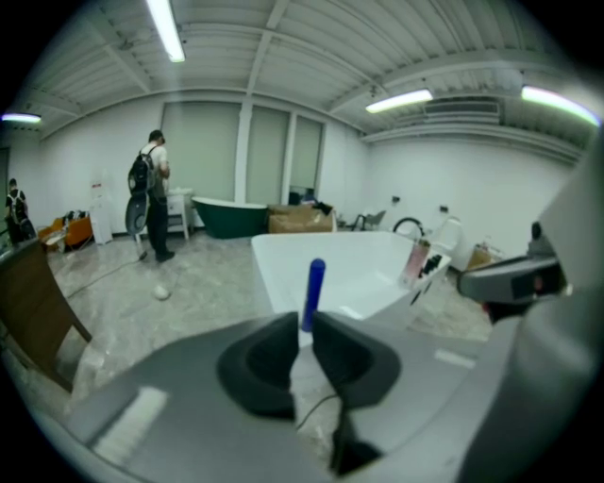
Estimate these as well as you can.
Query: how about the point at pixel x=312, y=292, is it farther than 1 foot from the camera
Result: no
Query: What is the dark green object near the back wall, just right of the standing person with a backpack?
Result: A bathtub
Query: Can you tell how far the spot at x=188, y=153 is from the camera? Report lengths in feet. Tell me briefly.
Result: Roughly 6.5 feet.
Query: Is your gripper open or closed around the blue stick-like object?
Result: Nearly closed, gripping it
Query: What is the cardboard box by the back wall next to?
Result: The cardboard box is next to the dark green tub.
Query: is the spot at x=309, y=124 nearer to camera compared to the spot at x=301, y=225
Result: no
